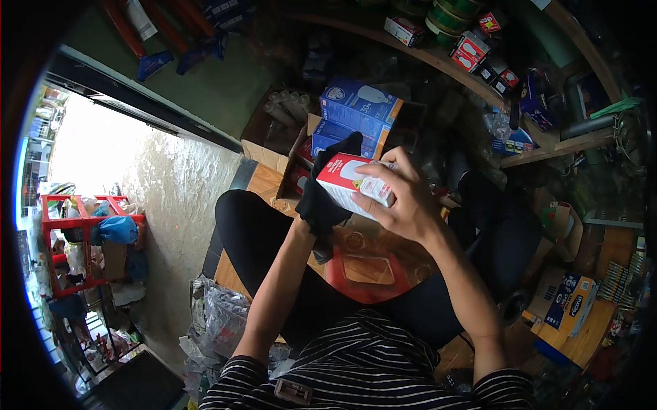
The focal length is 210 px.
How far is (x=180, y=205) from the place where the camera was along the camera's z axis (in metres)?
1.016

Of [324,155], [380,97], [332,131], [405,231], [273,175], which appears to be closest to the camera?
[405,231]

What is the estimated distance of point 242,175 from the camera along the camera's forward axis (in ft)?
3.208

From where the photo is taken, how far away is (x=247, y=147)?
765 mm

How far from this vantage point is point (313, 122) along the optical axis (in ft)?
2.095

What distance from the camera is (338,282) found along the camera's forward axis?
56.7cm

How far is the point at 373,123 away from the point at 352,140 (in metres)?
0.130

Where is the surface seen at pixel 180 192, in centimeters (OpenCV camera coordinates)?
(-98.8, -11.5, 102.7)

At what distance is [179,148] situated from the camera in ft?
3.384

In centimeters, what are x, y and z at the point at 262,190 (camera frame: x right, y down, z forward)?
(-38.2, -9.8, 99.4)

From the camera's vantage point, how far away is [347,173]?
0.317m

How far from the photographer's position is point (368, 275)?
3.177 feet

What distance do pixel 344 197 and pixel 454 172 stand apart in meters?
0.555

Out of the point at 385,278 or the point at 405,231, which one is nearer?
the point at 405,231

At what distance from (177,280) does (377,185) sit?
4.854 ft

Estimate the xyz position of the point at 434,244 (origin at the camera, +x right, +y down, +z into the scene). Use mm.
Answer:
(135, 49, 278)

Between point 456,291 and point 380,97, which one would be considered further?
point 380,97

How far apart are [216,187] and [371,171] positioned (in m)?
1.033

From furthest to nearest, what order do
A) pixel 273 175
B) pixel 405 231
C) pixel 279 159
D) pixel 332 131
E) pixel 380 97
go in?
pixel 273 175 → pixel 279 159 → pixel 332 131 → pixel 380 97 → pixel 405 231

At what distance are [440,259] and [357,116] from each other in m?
0.388

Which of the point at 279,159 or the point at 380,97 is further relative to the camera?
the point at 279,159

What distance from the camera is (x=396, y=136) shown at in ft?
1.921

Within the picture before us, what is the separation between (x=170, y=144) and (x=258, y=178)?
795 millimetres
